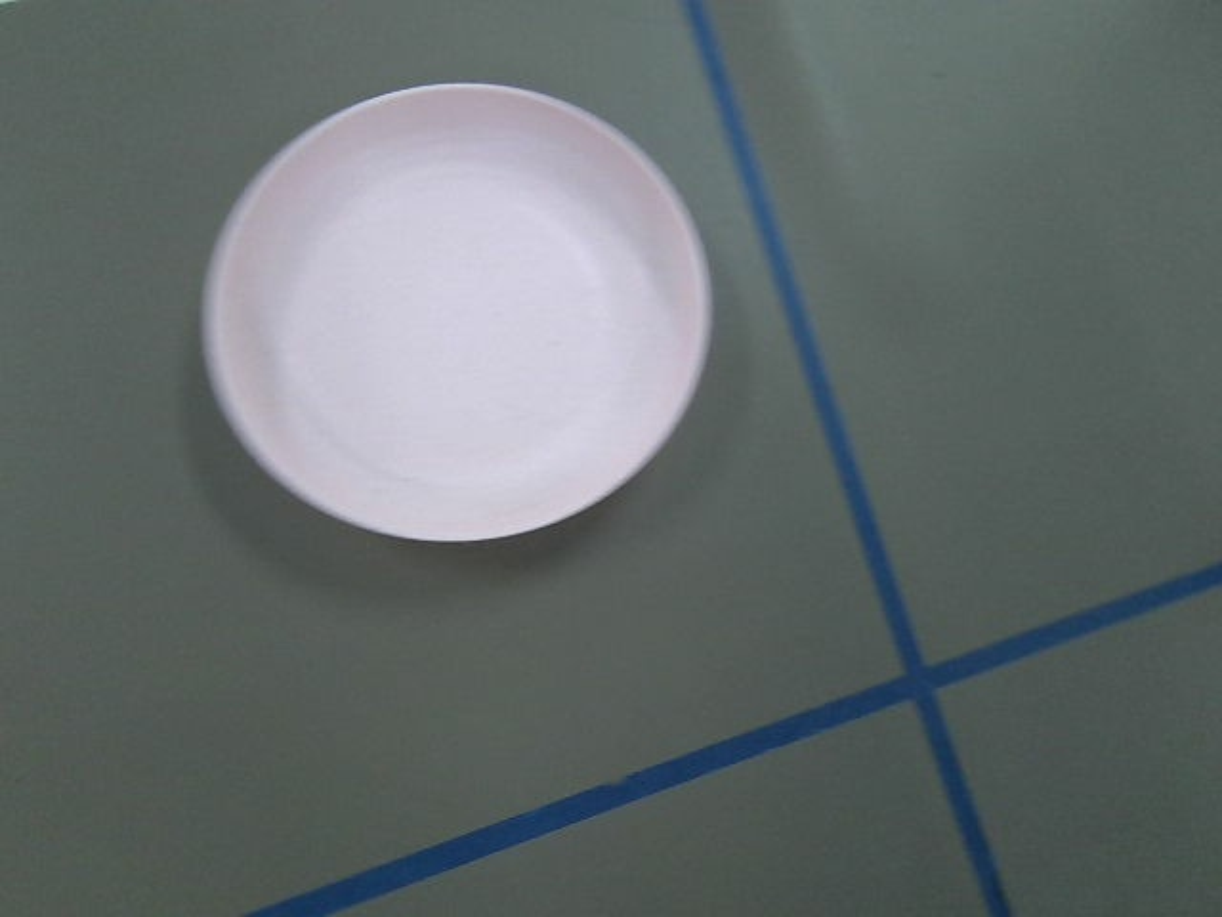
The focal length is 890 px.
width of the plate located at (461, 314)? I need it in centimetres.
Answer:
20.2 cm
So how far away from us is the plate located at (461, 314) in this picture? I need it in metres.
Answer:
0.376 m
